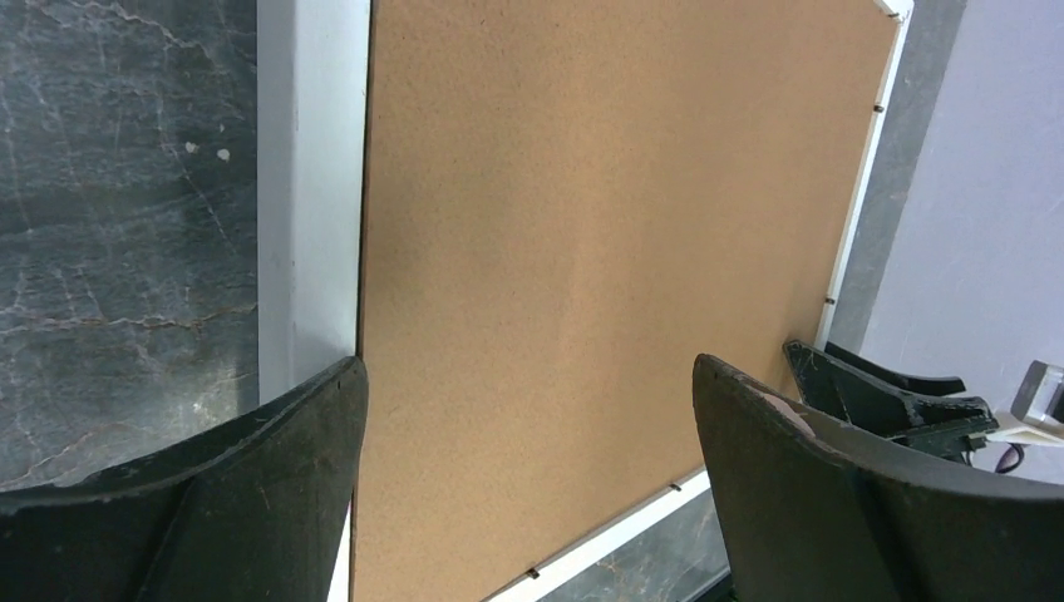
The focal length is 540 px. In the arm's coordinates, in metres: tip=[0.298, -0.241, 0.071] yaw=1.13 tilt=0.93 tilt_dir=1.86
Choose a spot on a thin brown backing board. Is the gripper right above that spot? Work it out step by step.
Thin brown backing board: at (619, 141)
Going straight down, the gripper lands at: (441, 331)
Gap right in the image: about 0.087 m
Gap up in the image: about 0.058 m
Image right, in the arm's axes = (cos(yaw), sin(yaw)) = (cos(1.13), sin(1.13)) = (0.427, 0.904)
Image up, in the arm's axes = (-sin(yaw), cos(yaw)) = (-0.904, 0.427)
Move = gap right * image right + gap up * image up = 0.087 * (0.427, 0.904) + 0.058 * (-0.904, 0.427) = (-0.015, 0.103) m
Target = tip + move = (0.298, -0.241) + (-0.015, 0.103) = (0.283, -0.138) m
Distance to move = sqrt((-0.015)^2 + 0.103^2) = 0.104 m
Lined up (within 0.02 m)? 0.104 >= 0.02, so no
